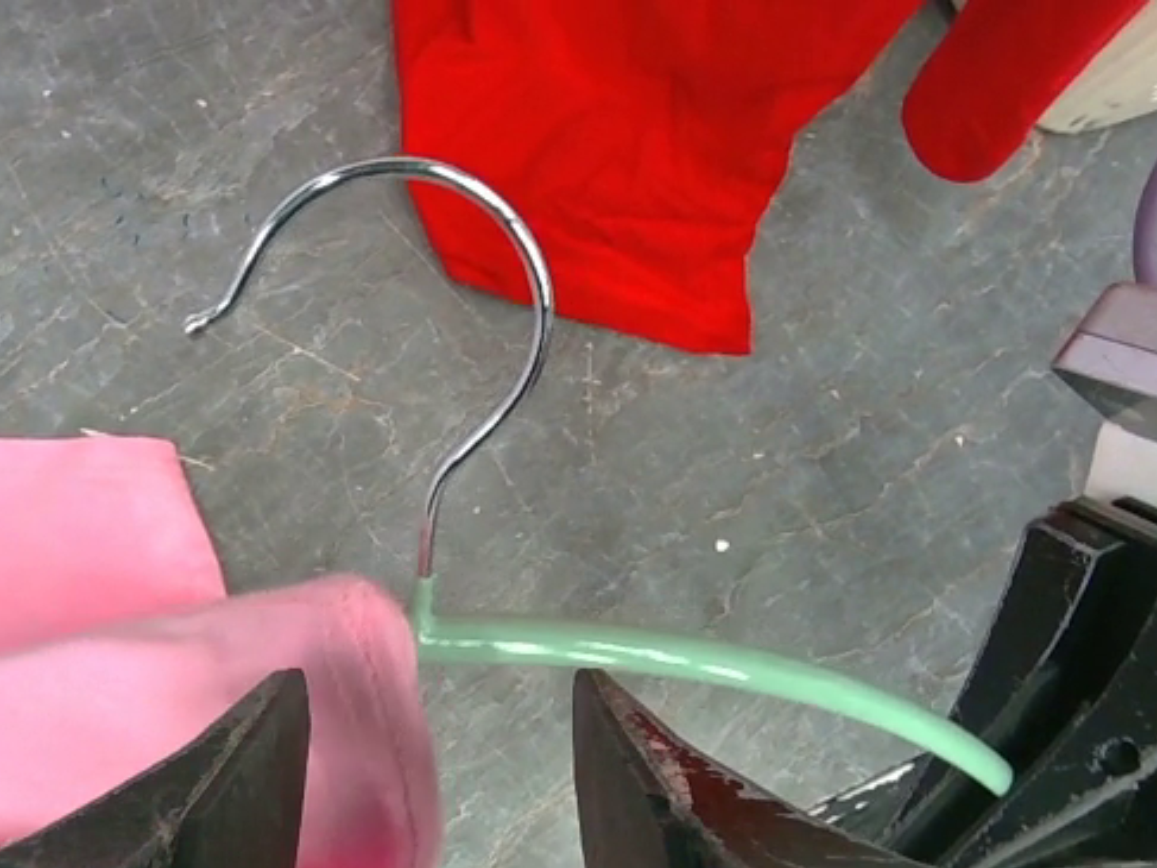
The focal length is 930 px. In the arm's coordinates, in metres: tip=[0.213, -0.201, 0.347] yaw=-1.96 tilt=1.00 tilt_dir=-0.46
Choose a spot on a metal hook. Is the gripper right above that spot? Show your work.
Metal hook: at (276, 219)
Spot straight below the gripper: (372, 679)
Offset right in the picture ≈ -0.051 m
Offset up in the picture ≈ 0.242 m
Picture right, in the arm's axes = (cos(yaw), sin(yaw)) = (cos(-1.96), sin(-1.96)) = (-0.379, -0.925)
Picture up, in the arm's axes = (-sin(yaw), cos(yaw)) = (0.925, -0.379)
Move = offset right × picture right + offset up × picture up = -0.051 × (-0.379, -0.925) + 0.242 × (0.925, -0.379) = (0.243, -0.045) m
New position = tip + move = (0.213, -0.201) + (0.243, -0.045) = (0.456, -0.246) m
Length of the move = √(0.243² + (-0.045)²) = 0.247 m
Lined up (within 0.02 m)? 0.247 ≥ 0.02, so no
